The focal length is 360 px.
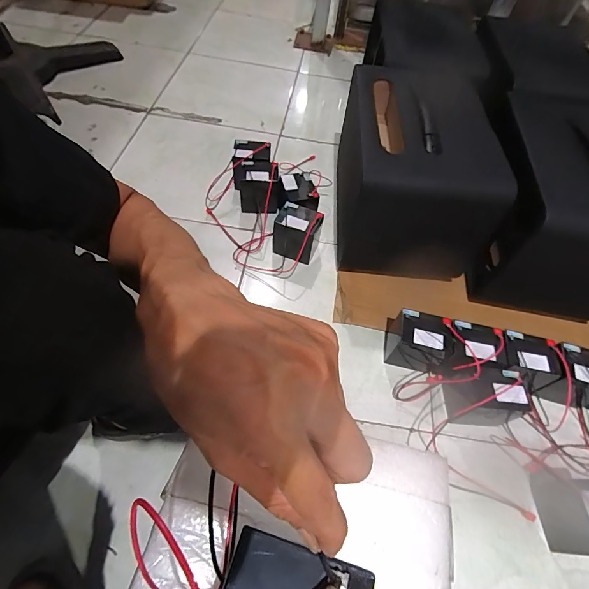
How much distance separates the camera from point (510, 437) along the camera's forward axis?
0.633 m

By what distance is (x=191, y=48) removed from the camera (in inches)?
50.54

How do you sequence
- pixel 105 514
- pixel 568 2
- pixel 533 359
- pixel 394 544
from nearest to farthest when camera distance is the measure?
pixel 394 544
pixel 105 514
pixel 533 359
pixel 568 2

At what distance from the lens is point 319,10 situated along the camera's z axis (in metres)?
1.400

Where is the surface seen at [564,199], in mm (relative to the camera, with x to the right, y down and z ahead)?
(455, -159, 601)

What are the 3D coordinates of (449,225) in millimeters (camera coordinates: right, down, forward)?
(387, -172, 889)

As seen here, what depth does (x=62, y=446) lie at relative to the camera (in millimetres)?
572

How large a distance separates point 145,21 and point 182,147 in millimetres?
733

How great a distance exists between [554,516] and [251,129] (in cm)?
111.7

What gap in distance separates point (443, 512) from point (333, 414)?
0.202 metres

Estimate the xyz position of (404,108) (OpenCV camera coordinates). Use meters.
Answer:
(0.230, -0.390, 0.746)

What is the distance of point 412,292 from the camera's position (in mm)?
807

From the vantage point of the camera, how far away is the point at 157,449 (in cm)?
57.4

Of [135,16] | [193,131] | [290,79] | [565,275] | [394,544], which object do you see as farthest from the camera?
[135,16]

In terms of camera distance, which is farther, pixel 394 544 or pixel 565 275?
pixel 565 275

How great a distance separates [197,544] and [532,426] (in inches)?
24.80

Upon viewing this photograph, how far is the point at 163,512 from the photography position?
259 millimetres

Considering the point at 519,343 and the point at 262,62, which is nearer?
the point at 519,343

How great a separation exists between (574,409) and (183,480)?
724 mm

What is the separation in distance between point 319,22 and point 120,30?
2.464ft

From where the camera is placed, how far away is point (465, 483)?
57.6 cm

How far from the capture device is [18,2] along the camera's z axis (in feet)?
4.164

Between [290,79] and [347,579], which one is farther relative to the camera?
[290,79]
